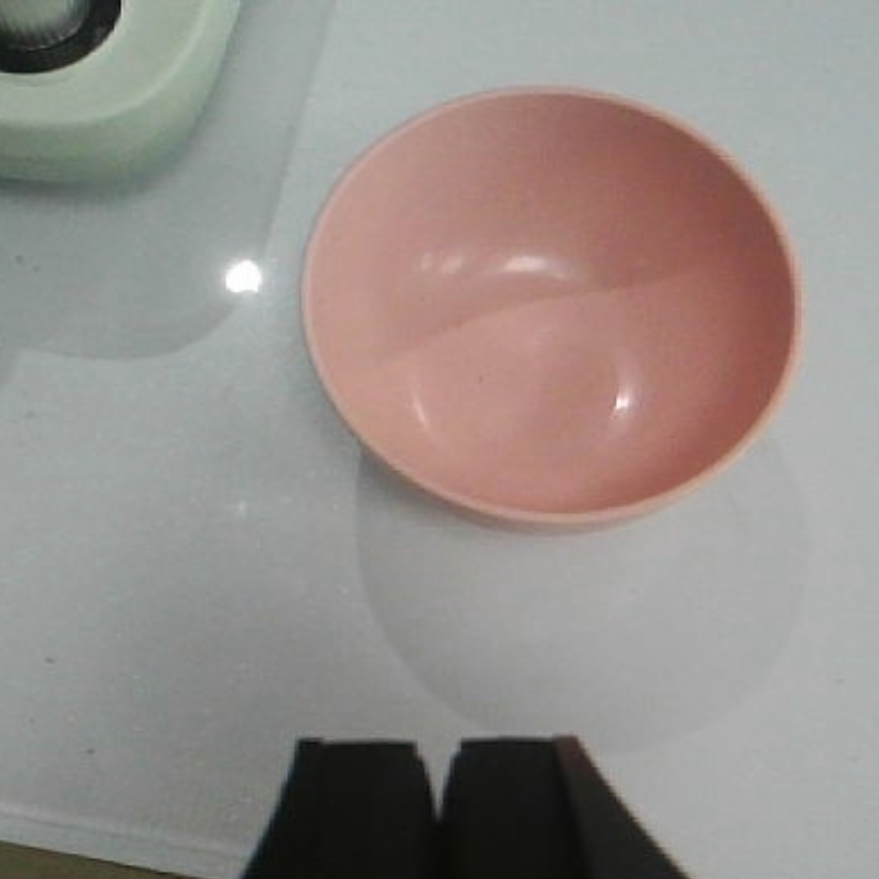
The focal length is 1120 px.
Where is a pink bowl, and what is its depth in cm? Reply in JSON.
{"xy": [553, 313], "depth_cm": 35.7}
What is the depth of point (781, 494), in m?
0.348
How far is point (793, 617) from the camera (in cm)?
33.4
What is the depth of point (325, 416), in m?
0.356
